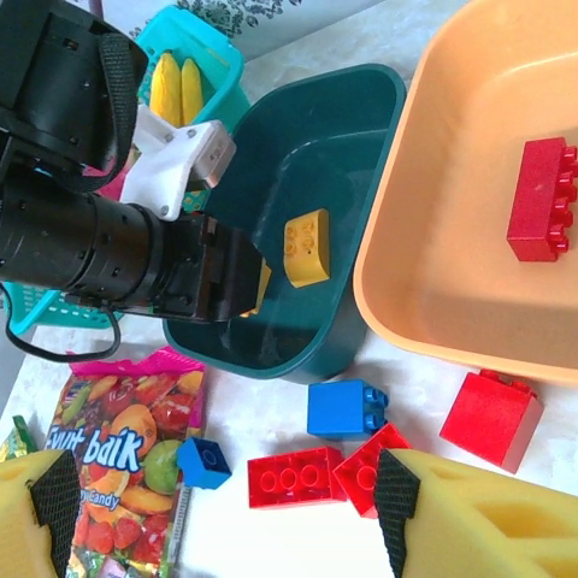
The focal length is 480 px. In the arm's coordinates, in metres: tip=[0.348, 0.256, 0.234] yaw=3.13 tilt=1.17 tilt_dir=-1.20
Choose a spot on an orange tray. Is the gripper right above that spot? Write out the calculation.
Orange tray: pixel (466, 121)
Going straight down, the gripper lands at: (515, 544)
Gap right in the image ≈ 0.054 m (as if seen from straight overhead; perspective puts the point's pixel left of the landing spot)
Gap up in the image ≈ 0.263 m
Image right, in the arm's axes = (cos(yaw), sin(yaw)) = (cos(3.13), sin(3.13)) = (-1.000, 0.012)
Image up, in the arm's axes = (-sin(yaw), cos(yaw)) = (-0.012, -1.000)
Move = gap right × image right + gap up × image up = 0.054 × (-1.000, 0.012) + 0.263 × (-0.012, -1.000) = (-0.057, -0.262) m
New position = tip + move = (0.348, 0.256) + (-0.057, -0.262) = (0.291, -0.006) m
Length of the move = √((-0.057)² + (-0.262)²) = 0.268 m
Lined up (within 0.02 m)? 0.268 ≥ 0.02, so no
